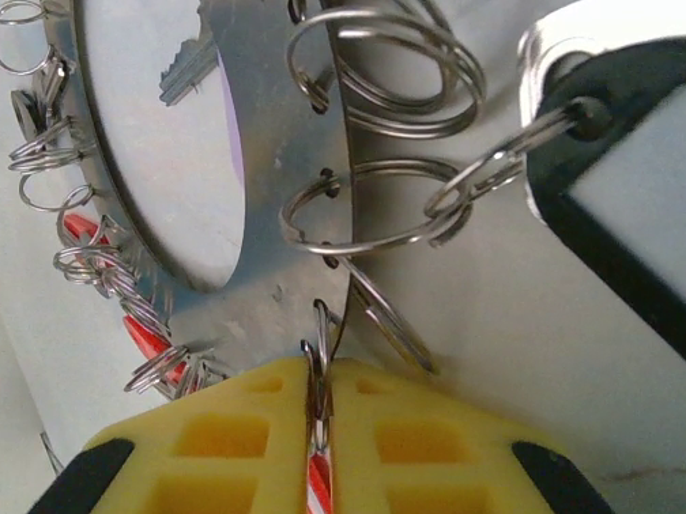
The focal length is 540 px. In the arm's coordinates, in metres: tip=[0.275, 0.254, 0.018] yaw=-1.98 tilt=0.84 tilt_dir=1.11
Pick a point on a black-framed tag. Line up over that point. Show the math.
Black-framed tag: at (645, 189)
Going straight down, the gripper lands at: (348, 366)
Error right in the image ~ 0.039 m
Error up in the image ~ 0.049 m
Image right, in the arm's axes = (cos(yaw), sin(yaw)) = (cos(-1.98), sin(-1.98)) = (-0.398, -0.917)
Image up, in the arm's axes = (-sin(yaw), cos(yaw)) = (0.917, -0.398)
Move = error right * image right + error up * image up = 0.039 * (-0.398, -0.917) + 0.049 * (0.917, -0.398) = (0.029, -0.055) m
Goal = tip + move = (0.275, 0.254) + (0.029, -0.055) = (0.304, 0.199) m
Length of the move = sqrt(0.029**2 + (-0.055)**2) = 0.062 m
Lined up already (within 0.02 m)? 0.062 >= 0.02, so no
